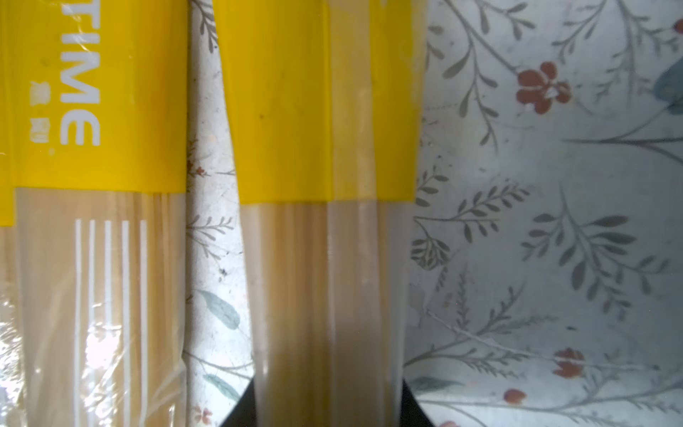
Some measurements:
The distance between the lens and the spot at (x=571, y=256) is 4 in.
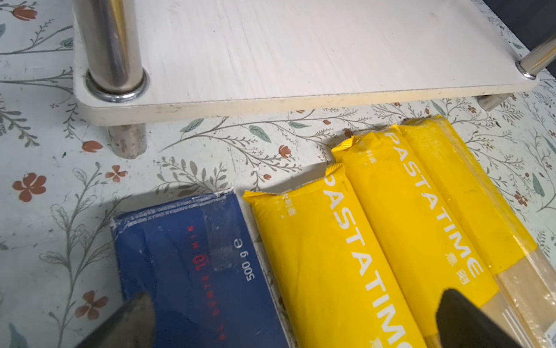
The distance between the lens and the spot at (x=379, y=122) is 12 in.
